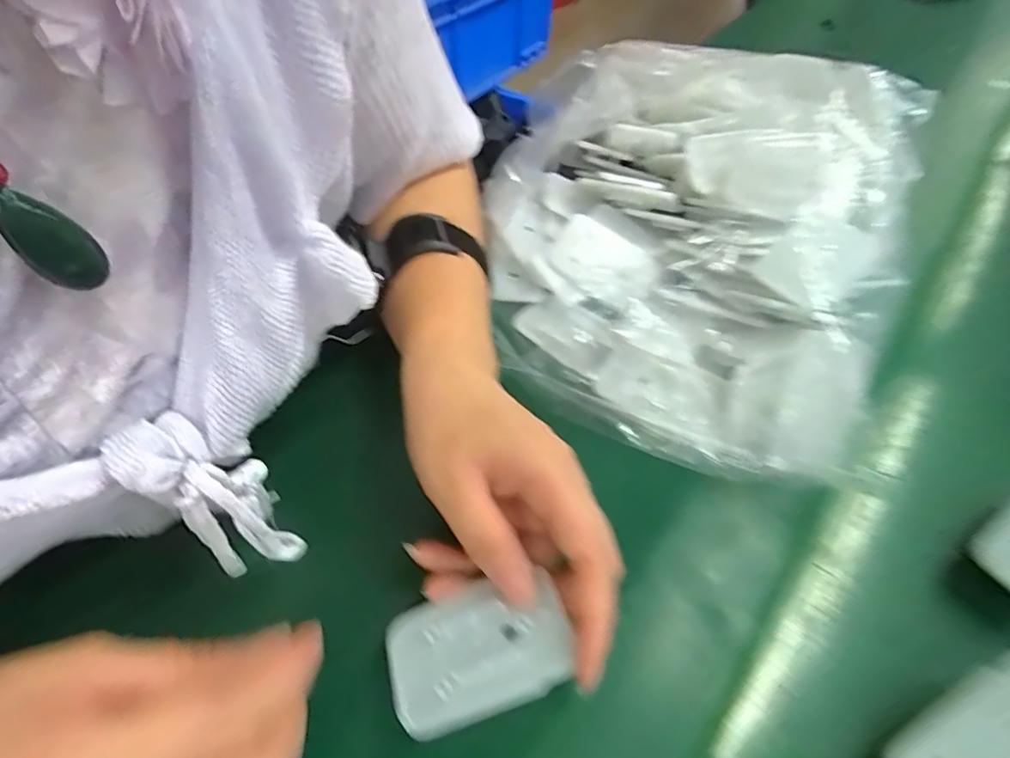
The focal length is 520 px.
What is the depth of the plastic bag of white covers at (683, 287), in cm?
32.5
